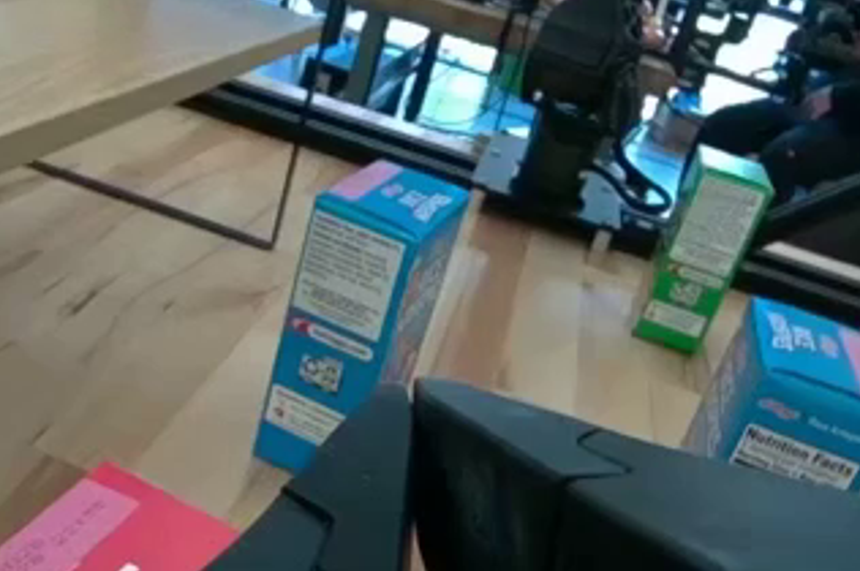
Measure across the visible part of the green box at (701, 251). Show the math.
Real size ≈ 4.7 cm
Edge pixels: (663, 234), (735, 267)
Size in the image = √((735 - 663)² + (267 - 234)²) = 79 px
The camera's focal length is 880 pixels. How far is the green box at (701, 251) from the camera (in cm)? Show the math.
Distance from the camera = focal length · real size / size in the image = 880 · 4.7 / 79 = 52.4 cm
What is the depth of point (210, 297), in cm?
49.6
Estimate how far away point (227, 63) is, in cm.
37.4
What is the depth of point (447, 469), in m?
0.08
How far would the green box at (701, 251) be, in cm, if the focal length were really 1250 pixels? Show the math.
Distance from the camera = focal length · real size / size in the image = 1250 · 4.7 / 79 = 74.4 cm
